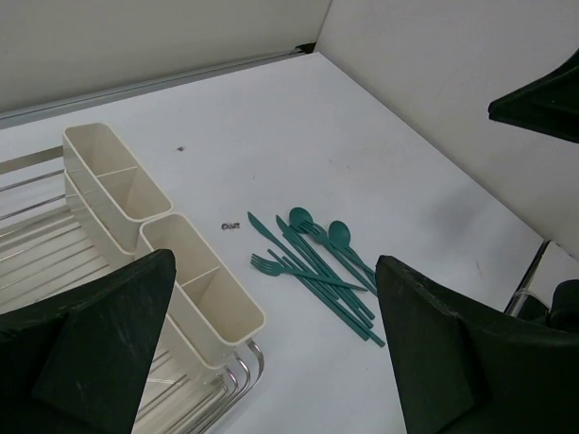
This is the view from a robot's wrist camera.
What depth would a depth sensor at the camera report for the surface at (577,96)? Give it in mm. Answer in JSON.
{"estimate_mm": 327}
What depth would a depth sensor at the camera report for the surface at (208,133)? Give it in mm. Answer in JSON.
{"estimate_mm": 658}
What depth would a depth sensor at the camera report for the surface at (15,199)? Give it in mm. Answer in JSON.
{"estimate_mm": 475}
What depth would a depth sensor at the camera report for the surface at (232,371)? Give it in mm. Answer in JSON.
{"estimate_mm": 432}
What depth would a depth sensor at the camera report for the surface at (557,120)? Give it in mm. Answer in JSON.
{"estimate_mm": 338}
